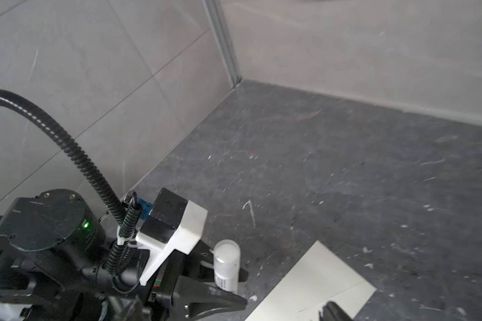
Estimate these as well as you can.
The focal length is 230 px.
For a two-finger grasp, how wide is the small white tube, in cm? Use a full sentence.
The real width of the small white tube is roughly 2.7 centimeters.
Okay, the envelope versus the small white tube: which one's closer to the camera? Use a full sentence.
Weighing the envelope against the small white tube for camera distance, the nearer is the small white tube.
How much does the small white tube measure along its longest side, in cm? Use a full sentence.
Judging from the image, the small white tube is about 5.0 centimeters long.
